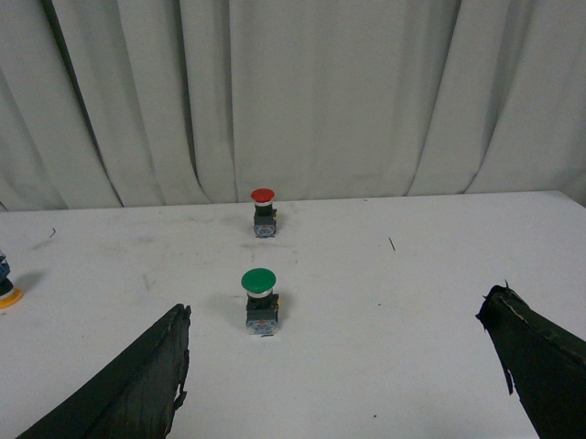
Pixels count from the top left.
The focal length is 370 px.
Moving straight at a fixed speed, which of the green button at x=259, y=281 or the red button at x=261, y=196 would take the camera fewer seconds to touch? The green button.
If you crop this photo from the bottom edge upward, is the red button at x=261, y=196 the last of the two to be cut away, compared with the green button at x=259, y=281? Yes.
